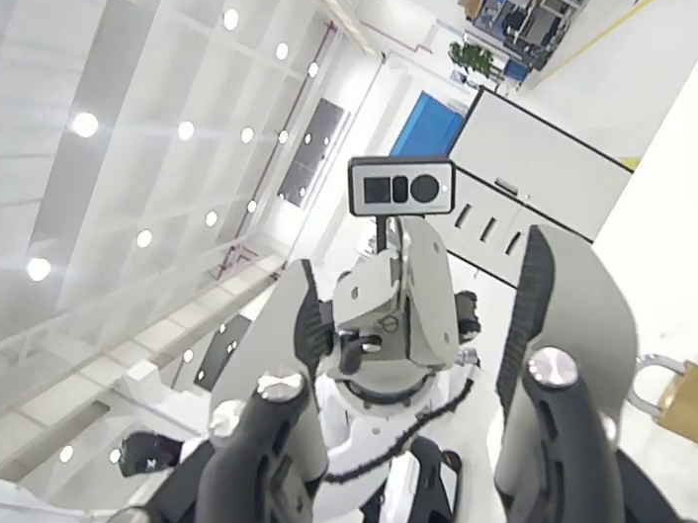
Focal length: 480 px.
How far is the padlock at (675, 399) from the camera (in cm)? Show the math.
True size: about 4.6 cm
Edge pixels: (662, 427), (693, 362)
Size in pixels = sqrt((693 - 662)^2 + (427 - 362)^2) = 72 px
Depth = focal length * true size / size in pixels = 480 * 4.6 / 72 = 30.7 cm
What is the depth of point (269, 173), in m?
7.619
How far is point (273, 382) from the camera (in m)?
0.102
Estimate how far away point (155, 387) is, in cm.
593.7
